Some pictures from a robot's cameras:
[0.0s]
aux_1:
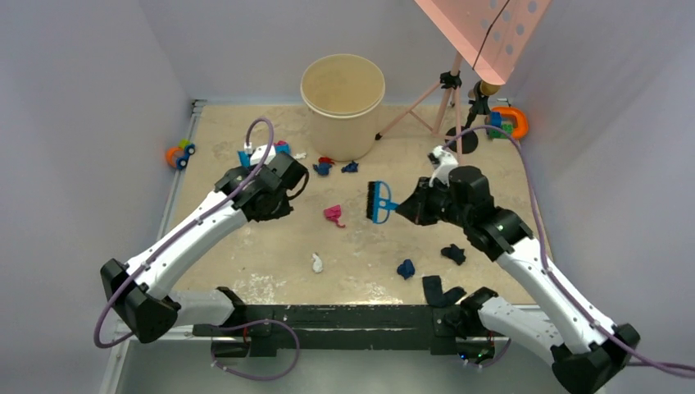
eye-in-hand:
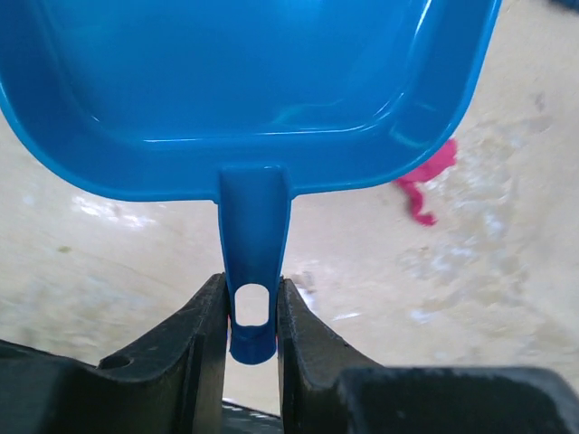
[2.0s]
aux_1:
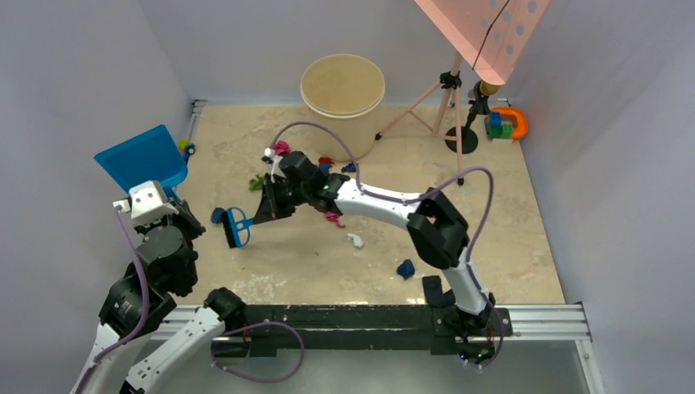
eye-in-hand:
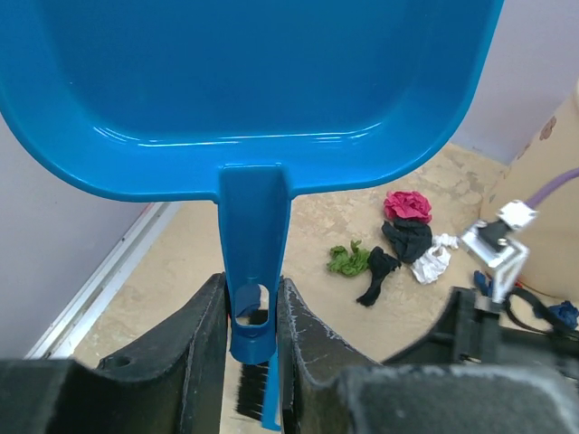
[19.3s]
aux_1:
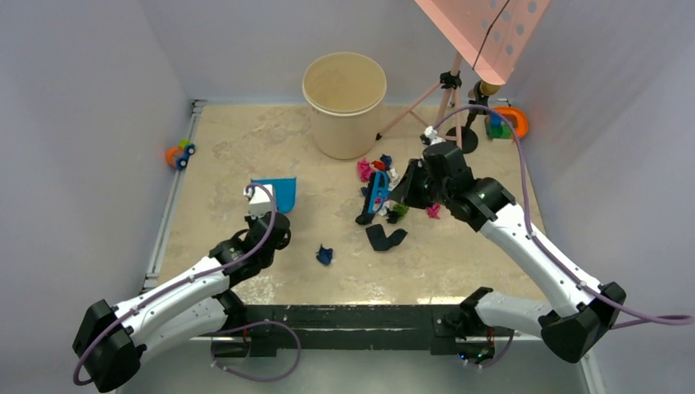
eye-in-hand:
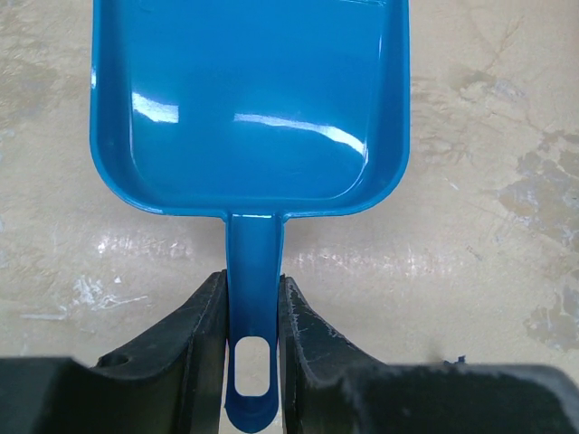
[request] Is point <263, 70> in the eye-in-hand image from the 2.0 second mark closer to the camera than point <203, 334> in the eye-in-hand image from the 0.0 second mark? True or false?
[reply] False
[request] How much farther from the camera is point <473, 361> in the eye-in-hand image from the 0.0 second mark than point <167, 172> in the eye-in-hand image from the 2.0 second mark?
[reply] 26.6 cm
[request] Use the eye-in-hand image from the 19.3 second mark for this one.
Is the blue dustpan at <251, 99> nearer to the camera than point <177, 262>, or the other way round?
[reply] The blue dustpan at <251, 99>
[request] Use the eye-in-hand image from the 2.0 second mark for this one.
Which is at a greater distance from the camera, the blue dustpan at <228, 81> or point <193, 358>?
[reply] The blue dustpan at <228, 81>
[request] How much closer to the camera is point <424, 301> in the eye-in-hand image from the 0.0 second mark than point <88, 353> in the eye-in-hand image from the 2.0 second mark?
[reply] 5.3 cm
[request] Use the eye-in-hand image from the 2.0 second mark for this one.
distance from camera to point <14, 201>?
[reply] 33.5 cm
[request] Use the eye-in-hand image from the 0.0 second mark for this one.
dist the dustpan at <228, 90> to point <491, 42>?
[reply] 27.8 cm
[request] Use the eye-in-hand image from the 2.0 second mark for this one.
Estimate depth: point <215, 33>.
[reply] 10.7 cm
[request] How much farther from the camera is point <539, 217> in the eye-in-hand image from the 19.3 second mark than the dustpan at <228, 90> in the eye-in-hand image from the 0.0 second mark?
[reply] 14.6 cm
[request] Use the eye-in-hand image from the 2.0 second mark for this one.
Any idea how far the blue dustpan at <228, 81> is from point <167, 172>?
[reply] 3.2 cm
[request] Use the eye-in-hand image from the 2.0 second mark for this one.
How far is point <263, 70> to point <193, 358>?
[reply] 8.1 cm
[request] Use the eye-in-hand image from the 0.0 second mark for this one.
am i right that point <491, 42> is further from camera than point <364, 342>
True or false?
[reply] False
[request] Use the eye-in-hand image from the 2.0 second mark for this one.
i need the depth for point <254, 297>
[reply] 12.7 cm
